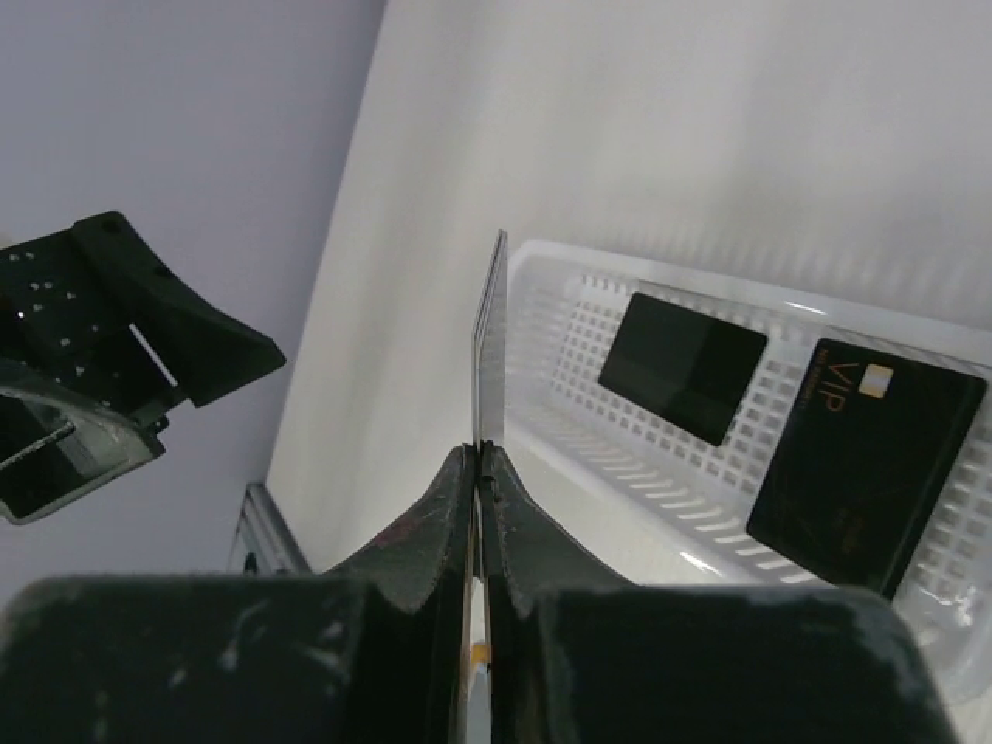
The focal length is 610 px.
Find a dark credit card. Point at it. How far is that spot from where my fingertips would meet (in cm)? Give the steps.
Where the fingertips would meet: pixel (480, 459), depth: about 14.9 cm
Dark credit card: pixel (876, 427), depth: about 21.7 cm
Ahead = object depth - fingertip depth = 21.7 - 14.9 = 6.8 cm
Right of the fingertips: about 14.1 cm
Down from the fingertips: about -0.2 cm
Total distance = sqrt(ahead^2 + right^2 + down^2) = sqrt(6.8^2 + 14.1^2 + (-0.2)^2) = 15.7 cm
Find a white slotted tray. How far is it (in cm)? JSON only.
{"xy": [569, 293], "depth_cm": 37.3}
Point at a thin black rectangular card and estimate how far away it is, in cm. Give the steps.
Pixel: (679, 363)
Edges: (658, 414), (701, 314)
Apparent size = sqrt((701 - 658)^2 + (414 - 314)^2) = 109 px
True size: about 5.2 cm
Distance = focal length * true size / apparent size = 610 * 5.2 / 109 = 29.1 cm
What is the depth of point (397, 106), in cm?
65.7
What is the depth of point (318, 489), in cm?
65.9
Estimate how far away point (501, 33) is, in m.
0.498
